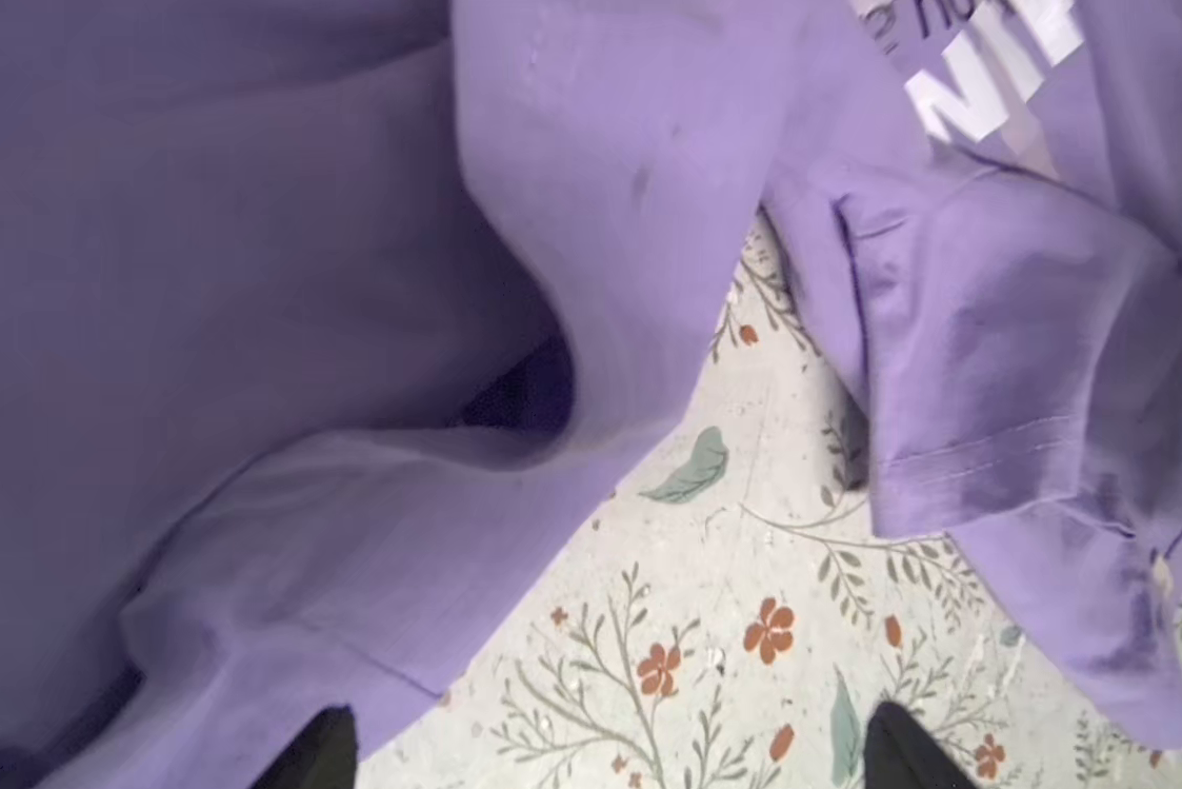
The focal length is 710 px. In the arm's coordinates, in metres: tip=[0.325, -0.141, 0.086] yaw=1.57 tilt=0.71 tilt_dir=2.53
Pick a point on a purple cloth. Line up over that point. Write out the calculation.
Purple cloth: pixel (258, 71)
Going straight down, the gripper lands at: (479, 639)
Gap right in the image ≈ -0.044 m
Gap up in the image ≈ 0.106 m
Image right, in the arm's axes = (cos(yaw), sin(yaw)) = (cos(1.57), sin(1.57)) = (0.001, 1.000)
Image up, in the arm's axes = (-sin(yaw), cos(yaw)) = (-1.000, 0.001)
Move = gap right × image right + gap up × image up = -0.044 × (0.001, 1.000) + 0.106 × (-1.000, 0.001) = (-0.106, -0.044) m
New position = tip + move = (0.325, -0.141) + (-0.106, -0.044) = (0.219, -0.185) m
Length of the move = √((-0.106)² + (-0.044)²) = 0.115 m
Lined up already (within 0.02 m)? 0.115 ≥ 0.02, so no
